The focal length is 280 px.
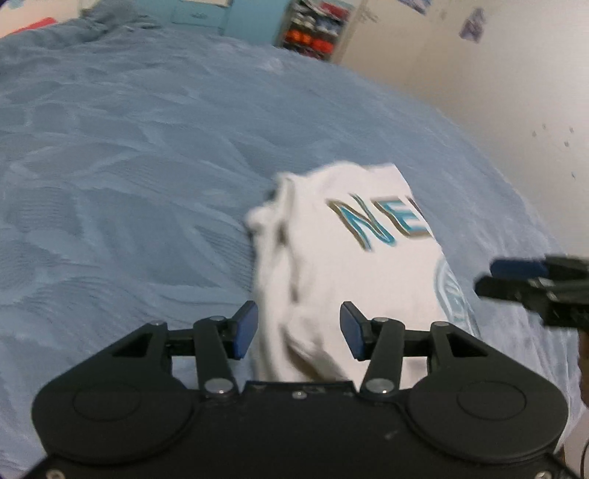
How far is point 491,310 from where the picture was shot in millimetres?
324

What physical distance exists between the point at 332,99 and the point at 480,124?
1559mm

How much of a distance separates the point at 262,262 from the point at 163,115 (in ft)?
1.09

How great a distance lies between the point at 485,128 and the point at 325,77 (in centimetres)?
143.3

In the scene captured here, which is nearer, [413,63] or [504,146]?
[504,146]

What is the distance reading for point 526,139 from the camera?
3.926ft

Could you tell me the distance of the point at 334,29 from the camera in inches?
68.57

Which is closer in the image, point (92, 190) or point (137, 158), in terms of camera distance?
point (92, 190)

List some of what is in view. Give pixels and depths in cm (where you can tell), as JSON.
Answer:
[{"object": "white sweatshirt", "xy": [353, 265]}, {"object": "blue bedspread", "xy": [129, 177], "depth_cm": 27.5}]

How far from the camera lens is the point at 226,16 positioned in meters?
1.31

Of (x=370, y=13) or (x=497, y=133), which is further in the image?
(x=370, y=13)

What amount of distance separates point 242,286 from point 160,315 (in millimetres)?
79

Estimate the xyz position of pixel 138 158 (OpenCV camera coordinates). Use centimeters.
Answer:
(-21.2, -10.7, 29.9)

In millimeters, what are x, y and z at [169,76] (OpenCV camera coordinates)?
(-302, -375, 489)

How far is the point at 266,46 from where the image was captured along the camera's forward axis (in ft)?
3.02

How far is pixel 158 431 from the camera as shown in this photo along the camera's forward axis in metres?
0.04

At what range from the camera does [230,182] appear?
0.33m

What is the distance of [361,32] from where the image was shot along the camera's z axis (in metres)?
1.85
